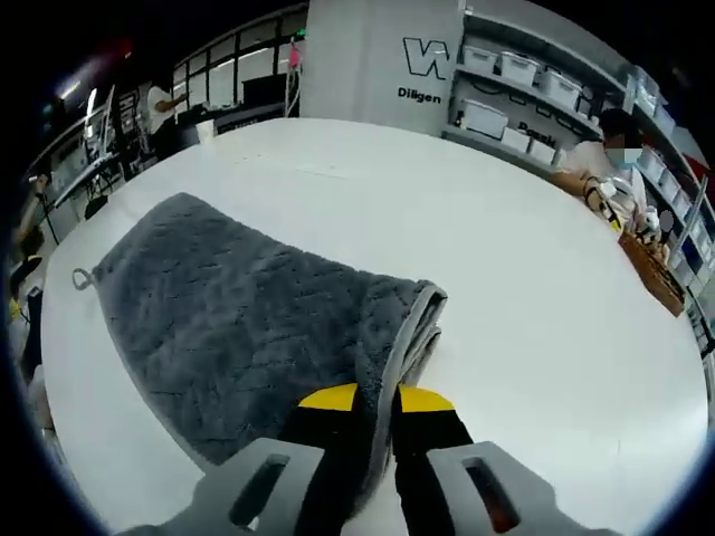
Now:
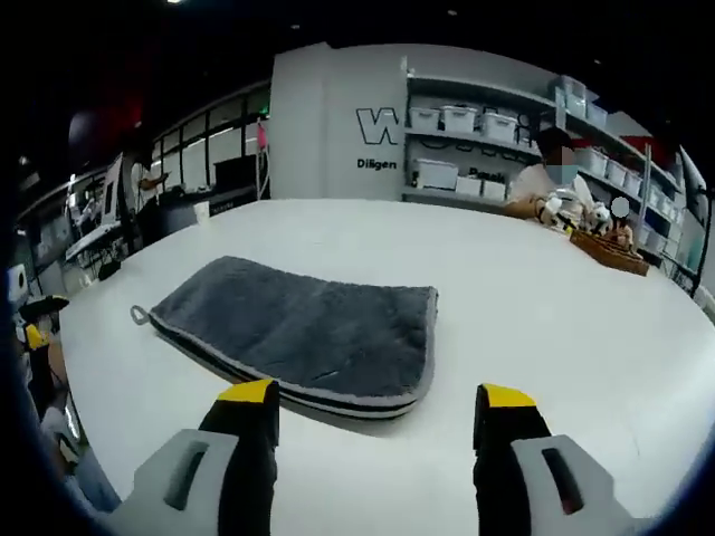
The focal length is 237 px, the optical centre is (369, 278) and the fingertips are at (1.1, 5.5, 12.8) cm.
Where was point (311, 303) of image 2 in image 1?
[248, 286]
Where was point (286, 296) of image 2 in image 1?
[217, 267]
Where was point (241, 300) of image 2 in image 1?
[166, 268]
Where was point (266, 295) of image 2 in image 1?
[196, 261]
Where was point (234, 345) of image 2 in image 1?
[137, 347]
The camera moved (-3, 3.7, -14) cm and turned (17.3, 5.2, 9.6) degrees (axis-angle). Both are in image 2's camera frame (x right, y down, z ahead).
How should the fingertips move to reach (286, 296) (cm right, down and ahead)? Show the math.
In image 1: (217, 267)
Lens distortion: too large to triangulate
Depth by eye ≈ 28.4 cm
Right of the camera ≈ -10.5 cm
Down from the camera ≈ 2.3 cm
Offset = (right, down, depth) − fingertips = (-10.5, 2.3, 28.4) − (1.1, 5.5, 12.8) = (-11.6, -3.2, 15.6) cm
Between the fingers? no
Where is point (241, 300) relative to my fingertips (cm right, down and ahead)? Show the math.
In image 1: (166, 268)
Lens distortion: too large to triangulate
Depth by eye ≈ 26.7 cm
Right of the camera ≈ -16.2 cm
Down from the camera ≈ 2.9 cm
Offset = (right, down, depth) − fingertips = (-16.2, 2.9, 26.7) − (1.1, 5.5, 12.8) = (-17.3, -2.6, 13.9) cm
Between the fingers? no
